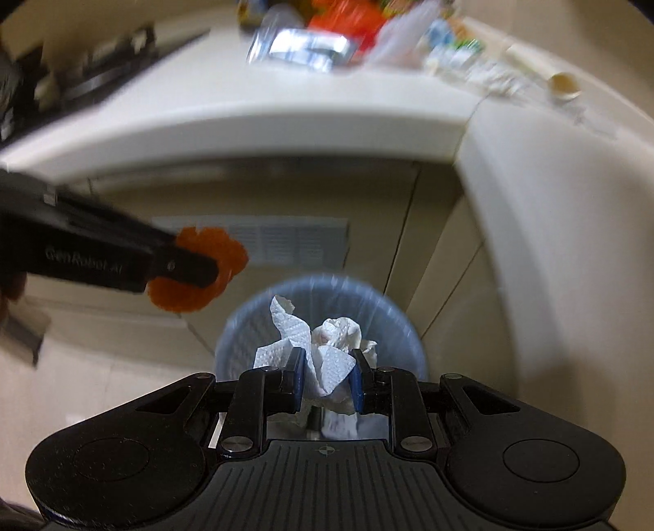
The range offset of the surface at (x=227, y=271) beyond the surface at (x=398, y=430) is 13.1 centimetres.
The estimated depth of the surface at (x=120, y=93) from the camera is 25.4 centimetres.
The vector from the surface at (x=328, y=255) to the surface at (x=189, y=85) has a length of 24.4 centimetres.
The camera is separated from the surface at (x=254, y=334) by 38.4 centimetres.
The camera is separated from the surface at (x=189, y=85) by 23.1 centimetres.
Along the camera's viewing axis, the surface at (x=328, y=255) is 35.6 centimetres out.
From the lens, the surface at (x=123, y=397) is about 85.5 centimetres away.
